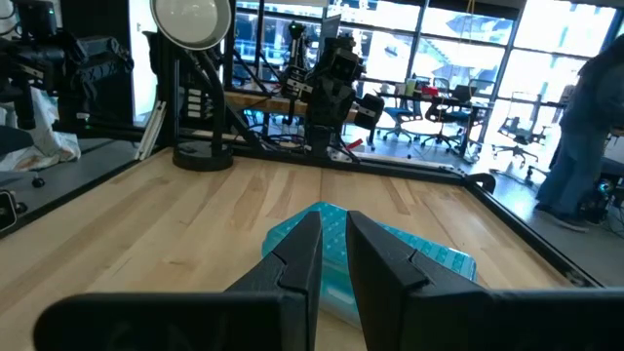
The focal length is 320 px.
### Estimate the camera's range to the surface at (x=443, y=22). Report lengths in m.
about 3.90 m

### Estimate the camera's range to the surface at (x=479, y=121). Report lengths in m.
about 3.92 m

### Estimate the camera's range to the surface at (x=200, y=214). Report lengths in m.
about 0.48 m

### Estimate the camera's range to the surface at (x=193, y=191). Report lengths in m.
about 0.55 m

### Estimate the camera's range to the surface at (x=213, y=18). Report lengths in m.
about 0.52 m

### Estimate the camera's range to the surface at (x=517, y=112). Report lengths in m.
about 3.78 m

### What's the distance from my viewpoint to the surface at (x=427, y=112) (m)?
about 3.97 m

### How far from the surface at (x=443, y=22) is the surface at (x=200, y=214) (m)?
about 4.34 m

